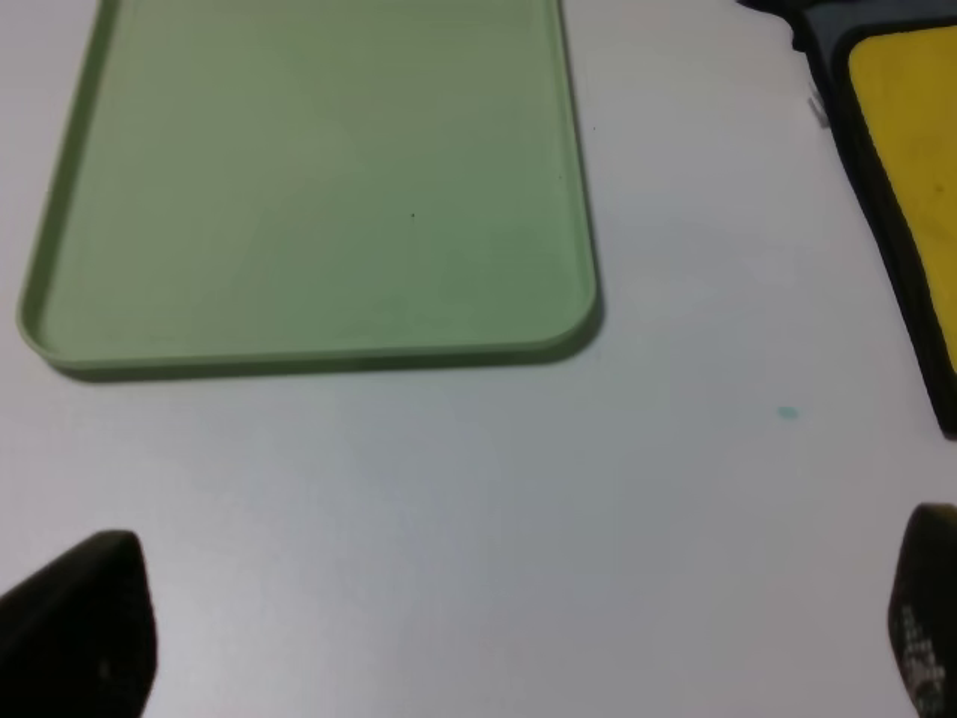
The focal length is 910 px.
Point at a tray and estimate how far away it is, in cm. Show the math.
Pixel: (314, 180)
Opposite edges: (53, 189), (583, 189)
Apparent size = 583 - 53 = 530 px
Actual size ≈ 26.1 cm
Depth = focal length · actual size / apparent size = 910 · 26.1 / 530 = 44.8 cm
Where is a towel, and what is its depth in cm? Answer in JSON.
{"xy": [908, 135], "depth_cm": 45.7}
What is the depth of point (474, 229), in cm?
43.8
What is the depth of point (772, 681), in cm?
33.1
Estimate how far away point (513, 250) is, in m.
0.431
